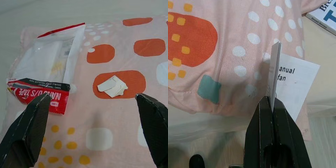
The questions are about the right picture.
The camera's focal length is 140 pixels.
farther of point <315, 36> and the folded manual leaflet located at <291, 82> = point <315, 36>
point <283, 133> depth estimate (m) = 0.07
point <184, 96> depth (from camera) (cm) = 18
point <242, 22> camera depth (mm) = 165
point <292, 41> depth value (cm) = 19
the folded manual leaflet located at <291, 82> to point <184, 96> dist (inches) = 5
